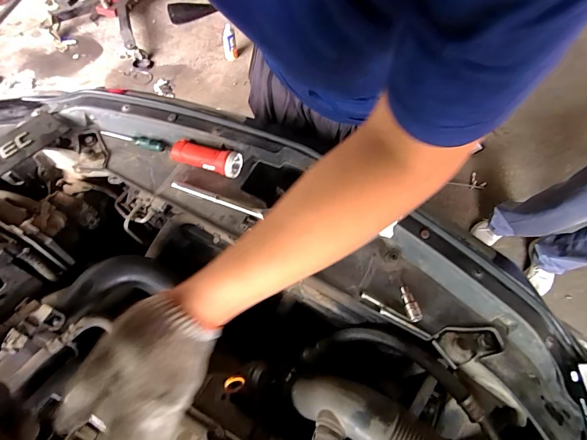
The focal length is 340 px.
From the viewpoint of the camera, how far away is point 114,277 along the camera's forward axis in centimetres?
55.2

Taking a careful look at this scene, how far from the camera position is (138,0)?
2026 mm

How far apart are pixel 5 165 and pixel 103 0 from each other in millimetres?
1849

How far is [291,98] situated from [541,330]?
0.546 m

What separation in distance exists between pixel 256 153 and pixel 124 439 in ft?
1.503

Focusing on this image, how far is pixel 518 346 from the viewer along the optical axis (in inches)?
18.76

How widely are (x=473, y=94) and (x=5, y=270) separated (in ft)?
2.290

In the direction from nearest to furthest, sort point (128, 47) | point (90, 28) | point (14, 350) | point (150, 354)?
point (150, 354), point (14, 350), point (128, 47), point (90, 28)

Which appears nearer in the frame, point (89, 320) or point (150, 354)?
point (150, 354)

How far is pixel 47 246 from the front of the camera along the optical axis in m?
0.602

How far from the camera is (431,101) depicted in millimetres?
214

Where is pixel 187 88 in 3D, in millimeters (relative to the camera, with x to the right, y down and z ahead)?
(-568, -707, 1803)

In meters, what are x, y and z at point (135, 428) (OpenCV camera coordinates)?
(-0.133, 0.176, 0.283)

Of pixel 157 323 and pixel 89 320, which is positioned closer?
pixel 157 323

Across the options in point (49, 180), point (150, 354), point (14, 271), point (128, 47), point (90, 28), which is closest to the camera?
point (150, 354)

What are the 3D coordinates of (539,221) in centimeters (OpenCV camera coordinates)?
(84.5, 0.4, 115.1)

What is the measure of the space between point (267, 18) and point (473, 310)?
475mm

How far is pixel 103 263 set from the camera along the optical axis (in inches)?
22.38

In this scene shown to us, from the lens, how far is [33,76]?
5.898 feet

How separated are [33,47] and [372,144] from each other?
242.0 cm

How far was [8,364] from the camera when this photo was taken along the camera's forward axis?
18.42 inches

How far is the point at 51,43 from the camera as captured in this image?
6.303 feet

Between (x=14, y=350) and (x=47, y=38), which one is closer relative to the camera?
(x=14, y=350)
